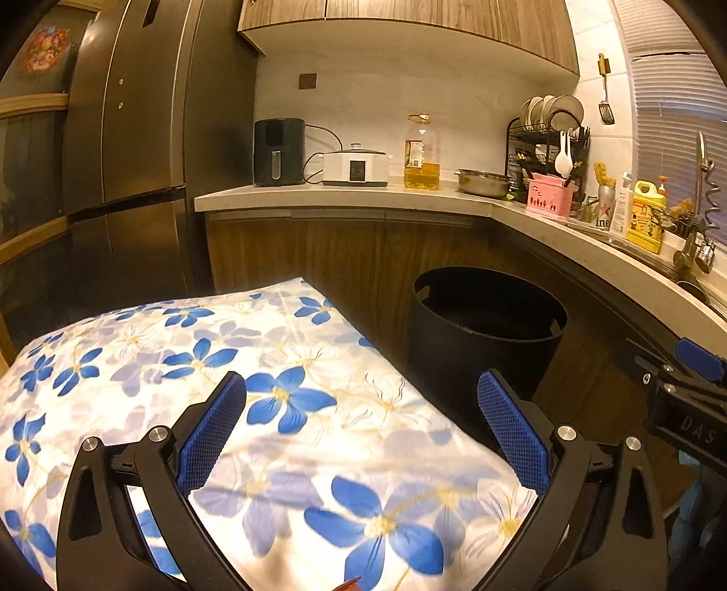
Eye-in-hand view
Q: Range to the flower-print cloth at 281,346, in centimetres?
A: 36.6 centimetres from the camera.
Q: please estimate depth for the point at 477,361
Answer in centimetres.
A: Somewhere near 27.7 centimetres.
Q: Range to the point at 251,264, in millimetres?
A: The point at 251,264 sits about 913 millimetres away.
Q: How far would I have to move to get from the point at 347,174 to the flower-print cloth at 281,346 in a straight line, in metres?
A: Somewhere around 0.826 metres.
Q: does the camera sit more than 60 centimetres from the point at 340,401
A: No.
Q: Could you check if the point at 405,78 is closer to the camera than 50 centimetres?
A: No.
